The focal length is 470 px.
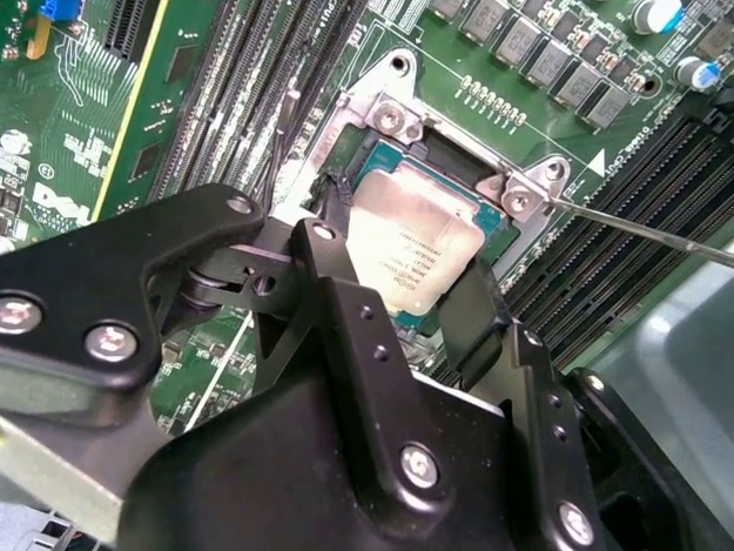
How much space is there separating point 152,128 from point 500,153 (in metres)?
0.099

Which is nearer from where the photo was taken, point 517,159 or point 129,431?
point 129,431

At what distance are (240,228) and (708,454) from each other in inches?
5.40

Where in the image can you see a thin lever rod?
(651, 230)

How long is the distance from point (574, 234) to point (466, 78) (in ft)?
0.202

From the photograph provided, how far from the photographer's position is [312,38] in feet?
0.416

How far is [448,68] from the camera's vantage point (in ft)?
0.425

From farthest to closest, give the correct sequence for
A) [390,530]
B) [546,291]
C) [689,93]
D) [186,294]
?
[546,291], [689,93], [186,294], [390,530]

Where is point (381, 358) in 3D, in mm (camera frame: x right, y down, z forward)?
(2, 14, 81)

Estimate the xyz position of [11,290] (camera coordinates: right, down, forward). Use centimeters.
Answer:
(-4.9, 0.2, 6.4)

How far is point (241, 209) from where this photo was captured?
10.7 centimetres

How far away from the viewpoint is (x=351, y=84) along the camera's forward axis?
133mm

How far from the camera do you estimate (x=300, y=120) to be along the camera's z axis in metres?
0.138

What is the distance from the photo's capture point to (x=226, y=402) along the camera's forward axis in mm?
202

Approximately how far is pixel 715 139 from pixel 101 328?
0.160 meters

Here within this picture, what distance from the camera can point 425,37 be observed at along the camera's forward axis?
0.126 meters

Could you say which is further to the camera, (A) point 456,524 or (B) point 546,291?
(B) point 546,291

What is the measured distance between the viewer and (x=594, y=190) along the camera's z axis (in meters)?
0.144
